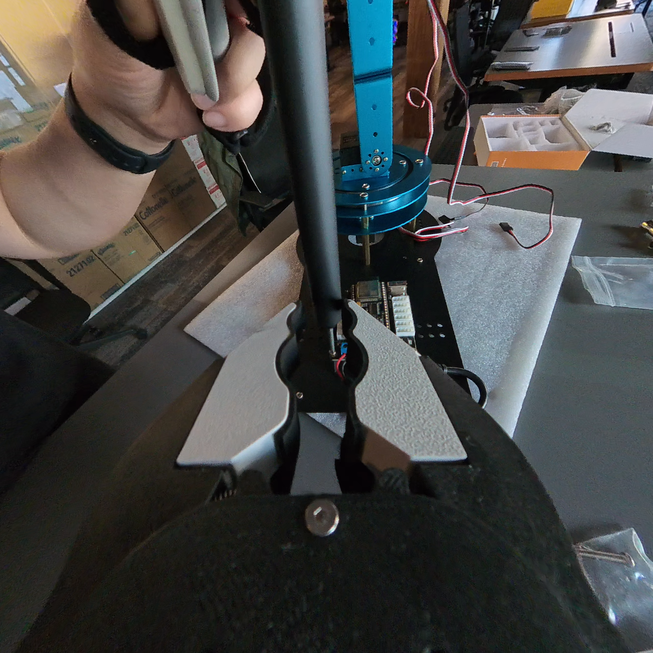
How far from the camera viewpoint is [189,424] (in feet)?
0.24

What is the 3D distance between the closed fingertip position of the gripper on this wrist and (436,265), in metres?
0.17

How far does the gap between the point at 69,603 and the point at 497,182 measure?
0.47m

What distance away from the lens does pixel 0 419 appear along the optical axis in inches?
8.19

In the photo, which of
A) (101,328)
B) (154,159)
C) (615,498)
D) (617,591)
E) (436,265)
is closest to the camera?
(617,591)

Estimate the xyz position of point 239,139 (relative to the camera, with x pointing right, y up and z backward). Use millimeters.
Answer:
(-54, 117, -171)

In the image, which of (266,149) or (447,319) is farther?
(266,149)

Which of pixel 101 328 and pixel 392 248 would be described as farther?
pixel 101 328

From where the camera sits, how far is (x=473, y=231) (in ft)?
0.97

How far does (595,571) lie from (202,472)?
0.615 feet

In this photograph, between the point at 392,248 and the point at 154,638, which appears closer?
the point at 154,638

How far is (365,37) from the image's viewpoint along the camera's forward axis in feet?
0.56

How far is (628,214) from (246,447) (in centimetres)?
41.6

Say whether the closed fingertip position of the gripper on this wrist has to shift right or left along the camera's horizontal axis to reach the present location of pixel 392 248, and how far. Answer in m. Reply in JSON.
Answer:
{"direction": "right", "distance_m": 0.071}

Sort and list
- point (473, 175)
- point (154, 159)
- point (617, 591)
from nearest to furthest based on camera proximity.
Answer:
point (617, 591), point (154, 159), point (473, 175)

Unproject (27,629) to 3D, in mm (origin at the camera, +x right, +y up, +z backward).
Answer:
(-164, -166, -150)

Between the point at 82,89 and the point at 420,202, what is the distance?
25.0 centimetres

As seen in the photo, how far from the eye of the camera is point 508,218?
0.984ft

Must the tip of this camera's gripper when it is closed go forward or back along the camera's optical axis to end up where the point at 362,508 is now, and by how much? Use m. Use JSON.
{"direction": "back", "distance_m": 0.102}

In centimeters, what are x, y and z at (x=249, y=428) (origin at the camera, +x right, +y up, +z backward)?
(-2.0, -2.6, -7.1)

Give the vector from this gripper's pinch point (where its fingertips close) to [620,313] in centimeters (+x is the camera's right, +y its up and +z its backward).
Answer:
(23.0, -0.3, -6.0)

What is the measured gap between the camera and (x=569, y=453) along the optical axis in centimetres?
16.2

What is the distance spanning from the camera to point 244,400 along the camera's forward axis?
7.9 cm

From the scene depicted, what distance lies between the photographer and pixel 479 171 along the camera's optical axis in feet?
1.23

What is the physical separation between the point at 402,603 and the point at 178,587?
34 mm

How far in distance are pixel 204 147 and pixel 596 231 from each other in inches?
67.05

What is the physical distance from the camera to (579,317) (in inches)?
8.54
